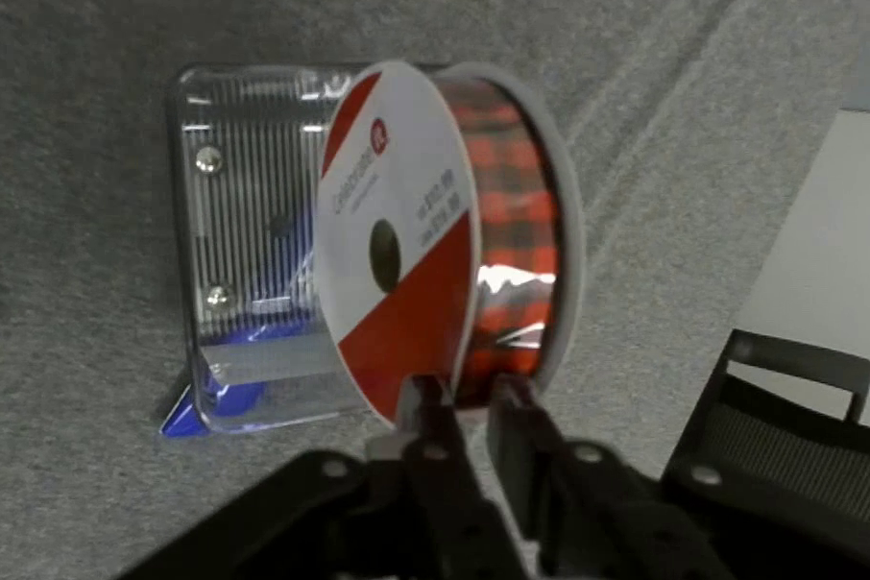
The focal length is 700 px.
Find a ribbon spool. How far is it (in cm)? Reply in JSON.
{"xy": [447, 231], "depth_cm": 16.1}
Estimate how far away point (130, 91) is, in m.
0.238
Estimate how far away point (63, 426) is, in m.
0.269
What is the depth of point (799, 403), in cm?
107.1
